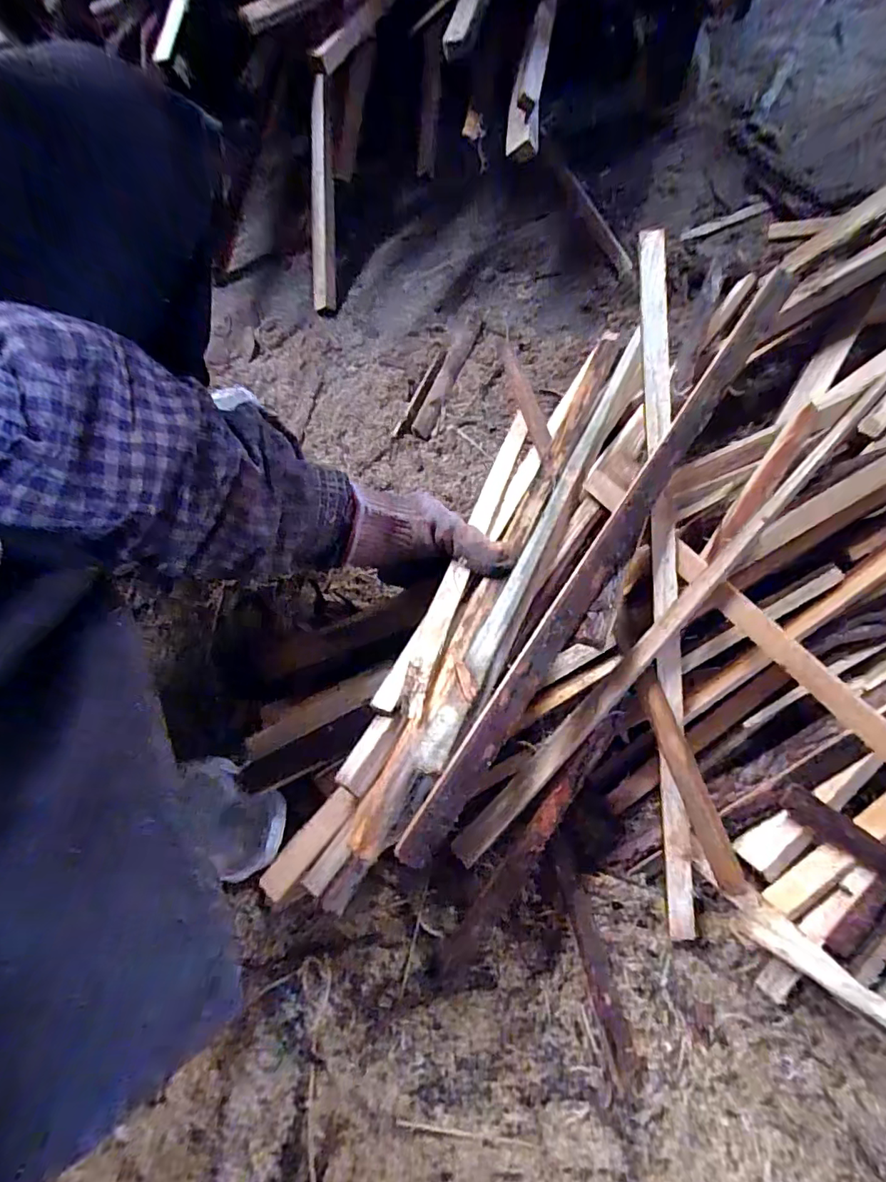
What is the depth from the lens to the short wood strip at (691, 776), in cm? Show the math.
Opposite edges: (641, 680), (739, 898)
Actual size parallel to the image plane ≈ 15.5 cm
Size in the image = √((739 − 641)² + (898 − 680)²) = 239 px
Focal length ≈ 530 px
Distance = focal length × actual size / size in the image = 530 × 15.5 / 239 = 34.4 cm
